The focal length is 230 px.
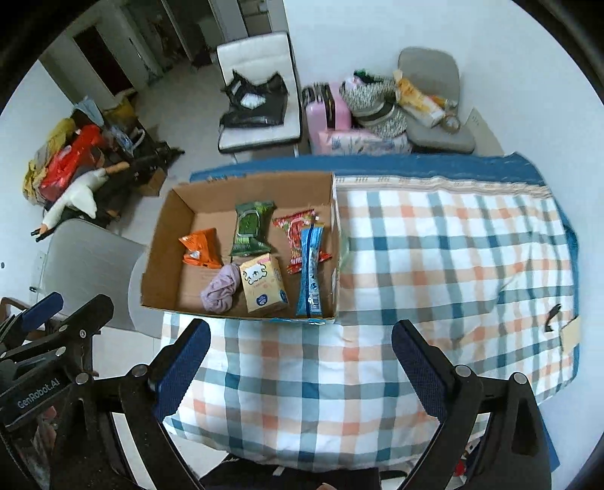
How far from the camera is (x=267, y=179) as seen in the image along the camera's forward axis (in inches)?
15.91

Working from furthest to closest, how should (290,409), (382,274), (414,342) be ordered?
(382,274), (290,409), (414,342)

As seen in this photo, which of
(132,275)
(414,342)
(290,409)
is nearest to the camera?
(414,342)

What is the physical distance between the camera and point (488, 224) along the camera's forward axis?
405mm

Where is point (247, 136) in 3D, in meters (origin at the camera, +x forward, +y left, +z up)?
(1.013, 0.252, 0.586)

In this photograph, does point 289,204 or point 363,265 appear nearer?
point 363,265

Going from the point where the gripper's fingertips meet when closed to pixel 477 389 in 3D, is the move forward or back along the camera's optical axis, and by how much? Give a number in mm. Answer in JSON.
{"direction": "back", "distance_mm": 75}

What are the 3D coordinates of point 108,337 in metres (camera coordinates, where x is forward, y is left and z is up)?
(1.152, 1.346, -0.576)

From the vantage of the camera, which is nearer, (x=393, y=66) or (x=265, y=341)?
(x=265, y=341)

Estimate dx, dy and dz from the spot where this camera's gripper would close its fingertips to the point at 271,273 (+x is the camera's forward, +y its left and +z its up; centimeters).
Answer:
(25.4, 4.6, 0.8)

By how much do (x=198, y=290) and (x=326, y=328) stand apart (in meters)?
0.261

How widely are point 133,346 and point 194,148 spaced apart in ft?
5.167

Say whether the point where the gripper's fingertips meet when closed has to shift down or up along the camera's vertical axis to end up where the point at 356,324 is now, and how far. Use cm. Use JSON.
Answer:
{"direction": "down", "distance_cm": 8.1}

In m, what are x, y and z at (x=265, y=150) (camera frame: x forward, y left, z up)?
(1.451, 0.226, 0.713)

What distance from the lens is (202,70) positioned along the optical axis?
2366mm

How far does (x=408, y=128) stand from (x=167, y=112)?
101.52 inches

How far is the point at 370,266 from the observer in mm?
418

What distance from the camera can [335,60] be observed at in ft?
2.943

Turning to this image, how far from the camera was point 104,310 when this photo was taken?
103mm

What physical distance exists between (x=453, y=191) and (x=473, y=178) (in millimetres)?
97

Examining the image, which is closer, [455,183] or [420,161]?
[455,183]

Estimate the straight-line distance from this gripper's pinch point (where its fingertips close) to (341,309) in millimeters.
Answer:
282

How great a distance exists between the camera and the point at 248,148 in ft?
3.385

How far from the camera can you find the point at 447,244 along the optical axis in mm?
410

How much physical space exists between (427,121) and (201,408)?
54.32 inches

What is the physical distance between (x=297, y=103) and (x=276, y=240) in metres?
0.998

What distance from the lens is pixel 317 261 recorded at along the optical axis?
39.7 centimetres
